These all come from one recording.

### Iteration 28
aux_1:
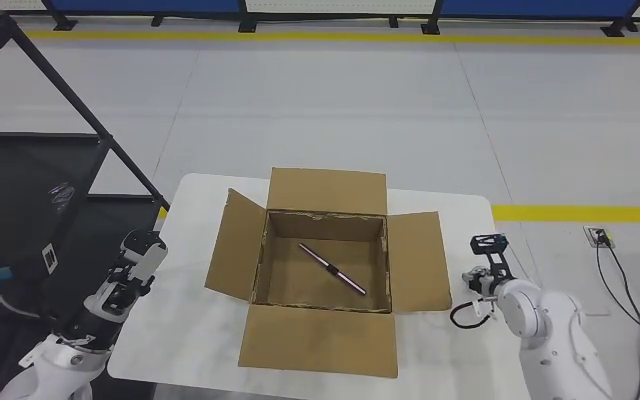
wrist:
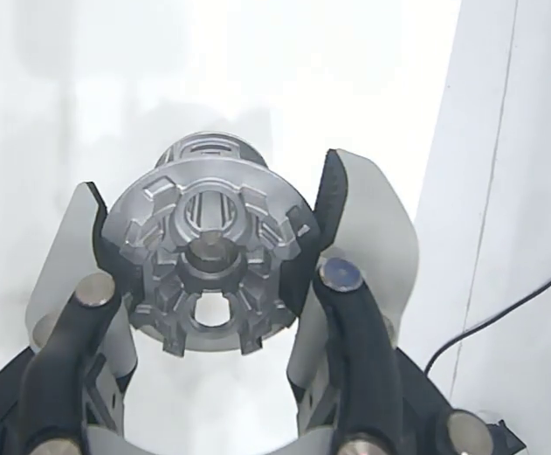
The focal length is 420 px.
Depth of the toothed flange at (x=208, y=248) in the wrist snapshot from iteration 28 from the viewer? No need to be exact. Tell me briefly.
About 0.11 m.
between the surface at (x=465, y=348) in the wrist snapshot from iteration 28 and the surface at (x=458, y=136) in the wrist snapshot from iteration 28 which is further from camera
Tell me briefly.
It's the surface at (x=465, y=348) in the wrist snapshot from iteration 28.

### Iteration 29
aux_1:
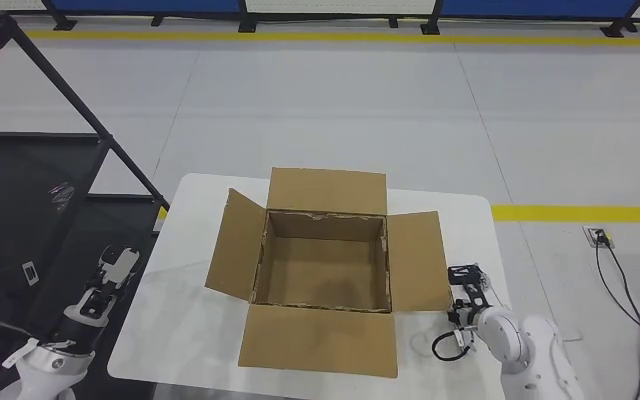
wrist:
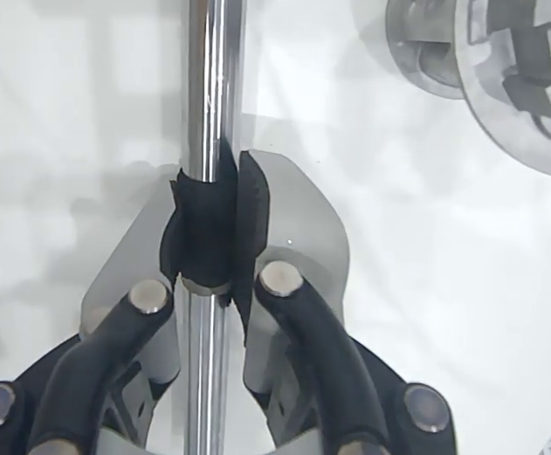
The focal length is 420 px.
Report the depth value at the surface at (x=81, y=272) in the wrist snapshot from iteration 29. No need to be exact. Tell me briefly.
Its depth is about 0.14 m.

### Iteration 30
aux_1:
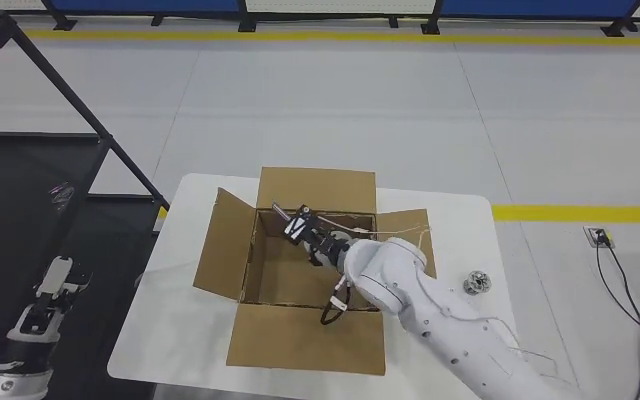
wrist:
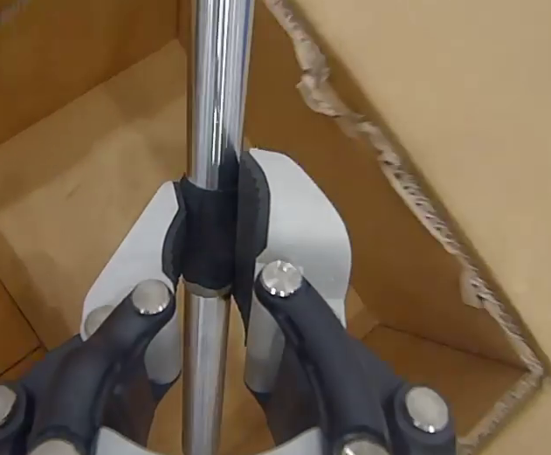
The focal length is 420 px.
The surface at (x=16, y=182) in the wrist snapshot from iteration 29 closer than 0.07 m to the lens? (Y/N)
N
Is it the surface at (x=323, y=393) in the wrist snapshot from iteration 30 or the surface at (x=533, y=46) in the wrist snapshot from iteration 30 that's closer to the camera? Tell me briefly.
Pretty sure it's the surface at (x=323, y=393) in the wrist snapshot from iteration 30.
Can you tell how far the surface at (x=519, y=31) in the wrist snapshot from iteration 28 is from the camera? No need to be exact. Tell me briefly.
It's roughly 0.77 m from the lens.
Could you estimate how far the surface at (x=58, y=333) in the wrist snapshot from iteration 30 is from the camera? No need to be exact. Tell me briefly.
The camera is 0.30 m from the surface at (x=58, y=333) in the wrist snapshot from iteration 30.
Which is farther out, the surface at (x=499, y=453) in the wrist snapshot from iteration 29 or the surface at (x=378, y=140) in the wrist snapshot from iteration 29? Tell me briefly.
My answer is the surface at (x=499, y=453) in the wrist snapshot from iteration 29.
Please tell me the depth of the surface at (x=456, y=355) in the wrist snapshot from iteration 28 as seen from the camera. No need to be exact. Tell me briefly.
Roughly 0.93 m from the viewpoint.
